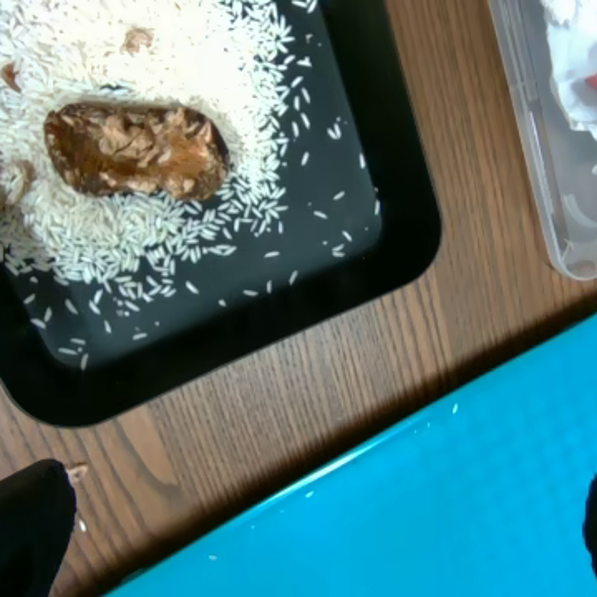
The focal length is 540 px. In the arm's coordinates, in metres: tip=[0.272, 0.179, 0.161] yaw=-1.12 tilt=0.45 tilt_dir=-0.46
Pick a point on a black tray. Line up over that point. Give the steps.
Black tray: at (209, 334)
Where the gripper would land: (201, 310)
Offset right in the image ≈ 0.003 m
Offset up in the image ≈ -0.010 m
Image right, in the arm's axes = (cos(yaw), sin(yaw)) = (cos(-1.12), sin(-1.12)) = (0.436, -0.900)
Image up, in the arm's axes = (-sin(yaw), cos(yaw)) = (0.900, 0.436)
Move = offset right × image right + offset up × image up = 0.003 × (0.436, -0.900) + (-0.010) × (0.900, 0.436) = (-0.008, -0.007) m
New position = tip + move = (0.272, 0.179) + (-0.008, -0.007) = (0.264, 0.172) m
Distance to move = √((-0.008)² + (-0.007)²) = 0.011 m
Already lined up (within 0.02 m)? 0.011 < 0.02, so yes
